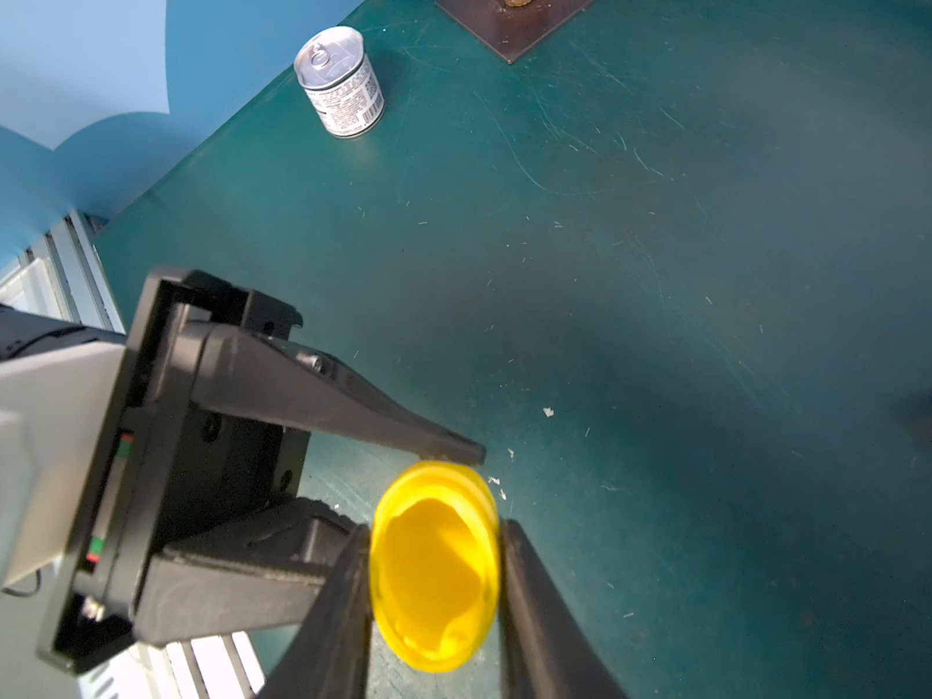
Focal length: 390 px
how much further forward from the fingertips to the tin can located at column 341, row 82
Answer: 37.4cm
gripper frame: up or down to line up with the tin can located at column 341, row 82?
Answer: Up
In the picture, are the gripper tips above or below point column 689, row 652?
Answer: Above
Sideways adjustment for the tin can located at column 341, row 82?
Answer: Left 8.9cm
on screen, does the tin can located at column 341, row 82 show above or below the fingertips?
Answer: Above
